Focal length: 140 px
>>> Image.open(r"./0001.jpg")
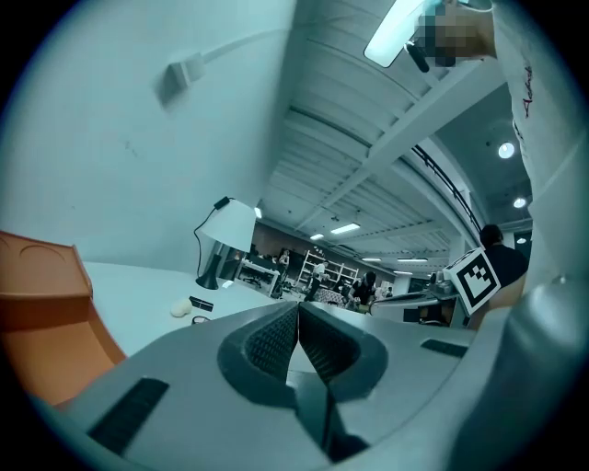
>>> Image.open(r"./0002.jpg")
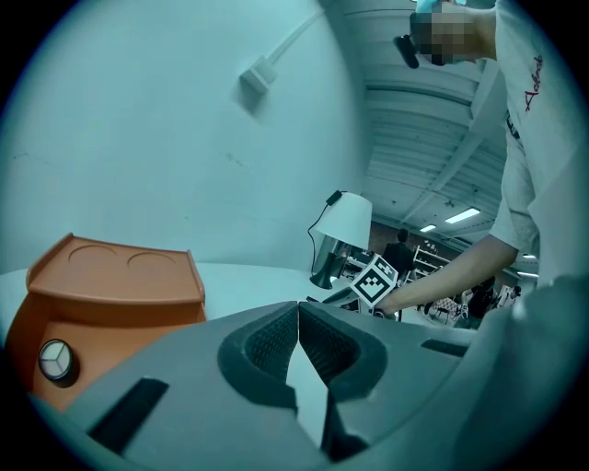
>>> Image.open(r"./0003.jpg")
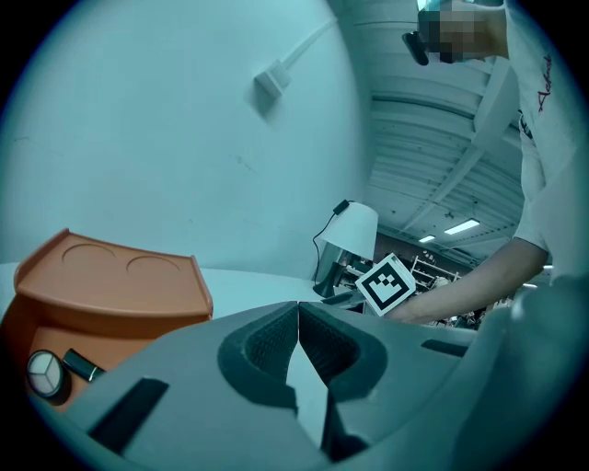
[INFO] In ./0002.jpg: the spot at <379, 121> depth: 1.43 m
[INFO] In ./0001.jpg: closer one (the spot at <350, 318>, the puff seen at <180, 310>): The spot at <350, 318>
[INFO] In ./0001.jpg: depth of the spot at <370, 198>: 2.57 m
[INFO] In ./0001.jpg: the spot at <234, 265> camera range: 1.59 m
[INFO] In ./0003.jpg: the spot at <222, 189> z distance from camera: 0.33 m
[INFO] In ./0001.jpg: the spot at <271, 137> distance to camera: 1.30 m
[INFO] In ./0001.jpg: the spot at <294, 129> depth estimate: 1.47 m
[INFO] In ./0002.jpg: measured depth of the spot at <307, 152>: 0.61 m
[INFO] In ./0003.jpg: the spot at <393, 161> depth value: 1.94 m
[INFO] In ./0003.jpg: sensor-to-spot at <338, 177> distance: 0.90 m
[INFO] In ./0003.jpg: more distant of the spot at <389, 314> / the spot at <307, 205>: The spot at <307, 205>
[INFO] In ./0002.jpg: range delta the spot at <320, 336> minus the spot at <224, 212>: -0.30 m
